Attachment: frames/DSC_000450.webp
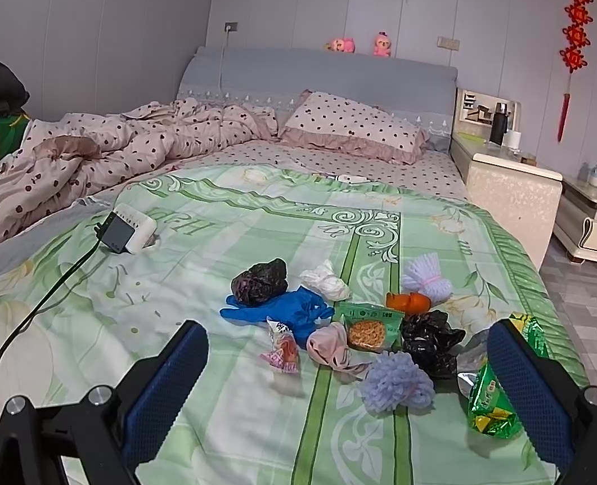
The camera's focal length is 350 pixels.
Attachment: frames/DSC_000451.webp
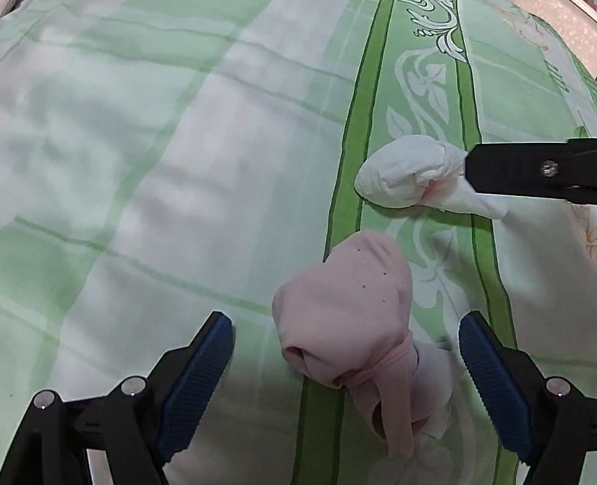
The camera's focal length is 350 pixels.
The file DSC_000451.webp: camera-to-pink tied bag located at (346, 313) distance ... 9.7 cm
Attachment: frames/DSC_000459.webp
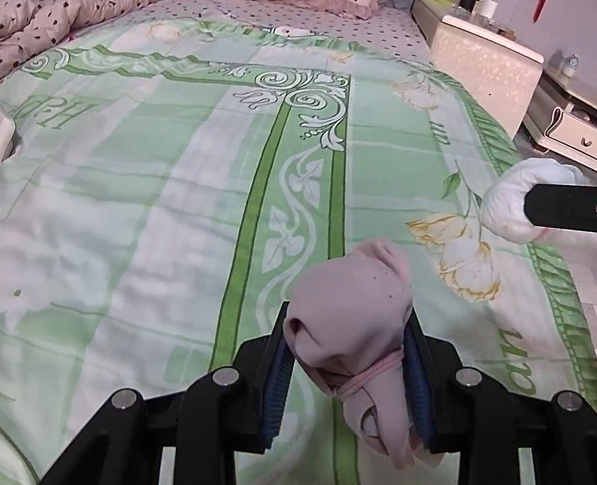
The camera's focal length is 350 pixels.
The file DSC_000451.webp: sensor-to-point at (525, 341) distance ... 14.1 cm
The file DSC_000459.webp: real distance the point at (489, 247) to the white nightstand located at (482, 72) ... 104.6 cm
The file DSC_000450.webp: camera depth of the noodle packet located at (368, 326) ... 42.2 cm
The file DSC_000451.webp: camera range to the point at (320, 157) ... 18.3 cm
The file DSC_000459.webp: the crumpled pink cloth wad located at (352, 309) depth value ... 9.2 cm
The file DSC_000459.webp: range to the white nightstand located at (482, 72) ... 101.9 cm
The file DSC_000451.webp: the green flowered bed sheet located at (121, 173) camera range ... 15.1 cm
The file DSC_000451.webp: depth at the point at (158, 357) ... 11.2 cm
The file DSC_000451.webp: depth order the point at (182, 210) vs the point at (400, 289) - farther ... The point at (182, 210)
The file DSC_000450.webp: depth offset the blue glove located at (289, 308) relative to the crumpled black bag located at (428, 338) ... 6.5 cm
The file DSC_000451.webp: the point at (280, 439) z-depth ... 10.7 cm
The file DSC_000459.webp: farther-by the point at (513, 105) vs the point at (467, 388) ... 99.9 cm
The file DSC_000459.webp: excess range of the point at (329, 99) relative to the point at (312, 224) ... 17.3 cm
